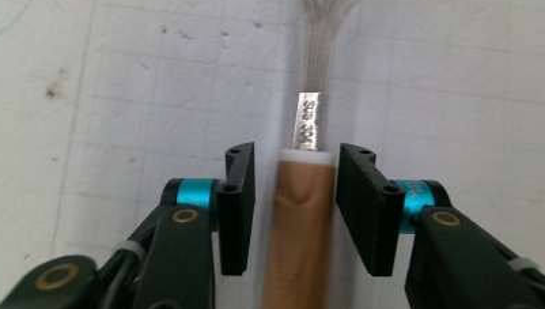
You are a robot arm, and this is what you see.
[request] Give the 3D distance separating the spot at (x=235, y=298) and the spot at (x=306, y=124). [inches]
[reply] 2.8 inches.
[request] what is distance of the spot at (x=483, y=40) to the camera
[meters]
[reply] 0.123 meters.
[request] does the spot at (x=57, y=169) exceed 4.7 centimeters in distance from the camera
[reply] Yep.
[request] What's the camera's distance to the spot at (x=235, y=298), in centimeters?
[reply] 10.9 centimeters.
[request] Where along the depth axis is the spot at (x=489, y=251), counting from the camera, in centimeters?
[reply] 5.0 centimeters.
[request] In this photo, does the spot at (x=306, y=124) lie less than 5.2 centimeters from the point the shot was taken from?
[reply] Nope.
